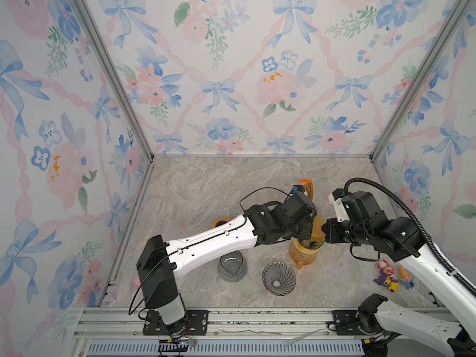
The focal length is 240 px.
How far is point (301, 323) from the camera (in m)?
0.770
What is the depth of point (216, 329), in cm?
74.5
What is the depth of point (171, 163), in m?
1.224
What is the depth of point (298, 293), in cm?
82.0
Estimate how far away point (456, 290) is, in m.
0.415
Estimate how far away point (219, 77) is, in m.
0.962
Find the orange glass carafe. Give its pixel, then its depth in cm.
(301, 256), 83.4 cm
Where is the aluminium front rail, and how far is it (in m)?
(223, 332), 0.743 m
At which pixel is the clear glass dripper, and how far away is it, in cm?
(280, 279), 82.3 cm
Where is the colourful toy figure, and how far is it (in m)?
(385, 279), 0.823 m
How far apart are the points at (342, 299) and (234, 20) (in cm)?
103.3
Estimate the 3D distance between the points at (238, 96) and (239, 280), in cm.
74.8
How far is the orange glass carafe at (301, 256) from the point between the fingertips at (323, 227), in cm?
16.4
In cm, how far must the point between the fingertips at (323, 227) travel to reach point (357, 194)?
20.7
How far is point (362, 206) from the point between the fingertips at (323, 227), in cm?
22.9
